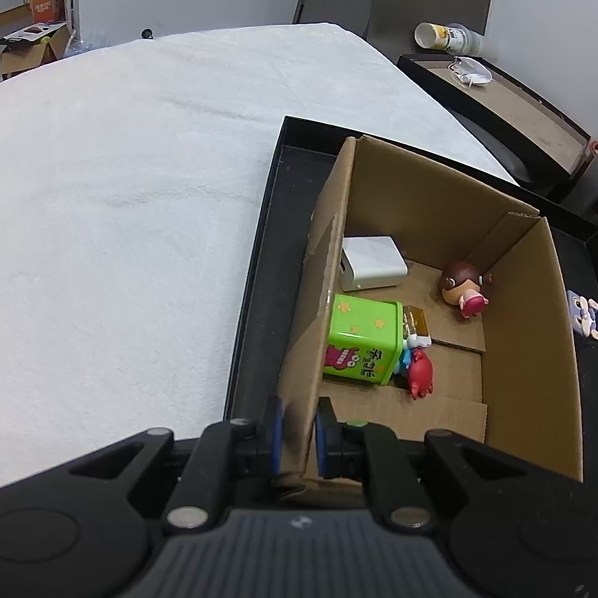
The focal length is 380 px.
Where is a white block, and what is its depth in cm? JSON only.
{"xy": [374, 263], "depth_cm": 25.3}
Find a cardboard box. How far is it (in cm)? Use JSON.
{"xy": [530, 332], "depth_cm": 21.6}
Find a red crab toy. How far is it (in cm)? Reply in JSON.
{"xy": [422, 376], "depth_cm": 22.7}
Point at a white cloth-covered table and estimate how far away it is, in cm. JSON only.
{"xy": [74, 230], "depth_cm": 25.5}
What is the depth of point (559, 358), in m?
0.185
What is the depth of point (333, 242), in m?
0.167
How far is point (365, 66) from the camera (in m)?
0.469
